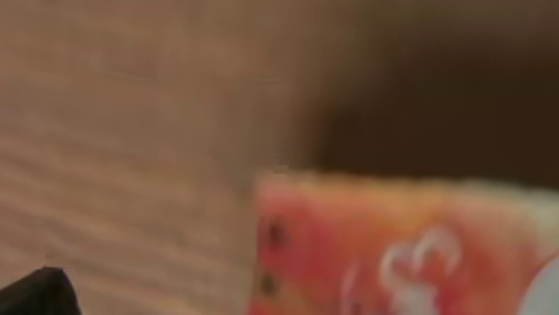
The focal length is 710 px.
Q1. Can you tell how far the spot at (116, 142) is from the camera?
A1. 17.3 centimeters

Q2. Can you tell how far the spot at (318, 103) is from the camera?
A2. 15.7 centimeters

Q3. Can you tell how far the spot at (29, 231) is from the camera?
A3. 17.7 centimeters

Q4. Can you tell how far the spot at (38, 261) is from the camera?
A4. 17.5 centimeters

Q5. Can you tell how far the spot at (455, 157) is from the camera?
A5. 14.4 centimeters

